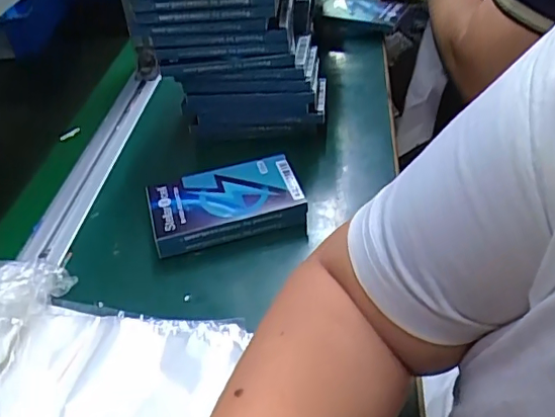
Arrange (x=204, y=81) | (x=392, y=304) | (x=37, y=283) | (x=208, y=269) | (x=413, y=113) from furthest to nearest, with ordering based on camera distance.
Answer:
(x=413, y=113) > (x=204, y=81) > (x=208, y=269) > (x=37, y=283) > (x=392, y=304)

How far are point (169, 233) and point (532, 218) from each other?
1.082 ft

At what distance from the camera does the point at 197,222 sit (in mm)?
486

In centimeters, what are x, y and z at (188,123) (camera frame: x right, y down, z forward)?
(-9.6, -9.1, 60.7)

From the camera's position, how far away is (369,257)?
0.27 metres

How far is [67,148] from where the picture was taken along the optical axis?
65.0cm

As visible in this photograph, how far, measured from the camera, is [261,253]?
1.610ft

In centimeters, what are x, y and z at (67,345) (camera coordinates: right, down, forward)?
(-15.2, 9.9, 40.7)

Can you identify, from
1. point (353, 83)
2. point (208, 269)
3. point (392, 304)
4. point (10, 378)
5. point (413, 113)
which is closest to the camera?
point (392, 304)

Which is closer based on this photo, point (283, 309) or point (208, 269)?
point (283, 309)

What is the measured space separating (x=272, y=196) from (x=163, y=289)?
0.13 metres

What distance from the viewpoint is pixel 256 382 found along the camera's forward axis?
9.90 inches

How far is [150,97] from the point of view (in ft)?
2.40

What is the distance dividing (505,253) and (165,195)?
35.4cm

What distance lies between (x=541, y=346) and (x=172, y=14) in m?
0.44

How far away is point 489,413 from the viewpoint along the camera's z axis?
236mm

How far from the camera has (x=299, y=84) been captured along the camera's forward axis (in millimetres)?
560

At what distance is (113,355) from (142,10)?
1.049 feet

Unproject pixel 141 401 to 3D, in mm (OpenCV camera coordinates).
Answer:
(-89, 126, 367)

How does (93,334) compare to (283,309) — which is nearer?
(283,309)

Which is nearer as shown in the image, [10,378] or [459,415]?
[459,415]

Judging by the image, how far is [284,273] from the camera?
47.4 centimetres

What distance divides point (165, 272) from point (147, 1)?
0.25 metres
